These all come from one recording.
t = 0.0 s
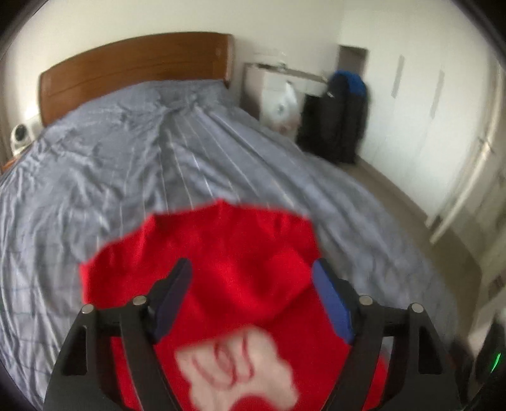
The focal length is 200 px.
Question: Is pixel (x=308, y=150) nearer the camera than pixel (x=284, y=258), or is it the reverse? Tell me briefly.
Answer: pixel (x=284, y=258)

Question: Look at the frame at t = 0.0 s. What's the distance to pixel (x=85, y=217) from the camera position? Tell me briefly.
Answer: 30.2 centimetres or so.

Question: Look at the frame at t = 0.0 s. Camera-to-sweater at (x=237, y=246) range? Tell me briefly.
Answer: That's 30.2 centimetres.

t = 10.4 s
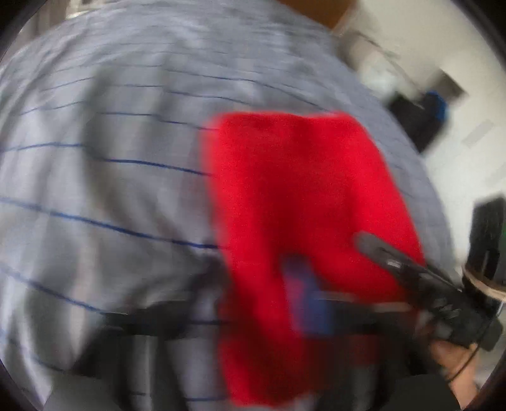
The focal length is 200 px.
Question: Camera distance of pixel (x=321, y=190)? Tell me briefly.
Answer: Maybe 14.5 centimetres.

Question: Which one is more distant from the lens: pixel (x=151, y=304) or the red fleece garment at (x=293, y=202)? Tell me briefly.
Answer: The red fleece garment at (x=293, y=202), by depth.

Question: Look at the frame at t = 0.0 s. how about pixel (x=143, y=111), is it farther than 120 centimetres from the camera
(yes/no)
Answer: no

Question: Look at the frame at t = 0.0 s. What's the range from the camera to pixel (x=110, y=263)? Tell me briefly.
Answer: Estimated at 23.6 centimetres.

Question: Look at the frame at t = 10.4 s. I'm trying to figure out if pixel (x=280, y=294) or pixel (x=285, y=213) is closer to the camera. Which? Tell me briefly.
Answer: Closer: pixel (x=280, y=294)

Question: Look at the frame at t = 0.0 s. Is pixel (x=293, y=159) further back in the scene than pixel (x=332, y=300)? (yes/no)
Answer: yes

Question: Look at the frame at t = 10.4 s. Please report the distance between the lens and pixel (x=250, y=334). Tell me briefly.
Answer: It's 8.7 centimetres away.

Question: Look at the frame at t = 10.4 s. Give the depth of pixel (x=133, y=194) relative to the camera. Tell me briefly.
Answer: Around 10.3 centimetres.

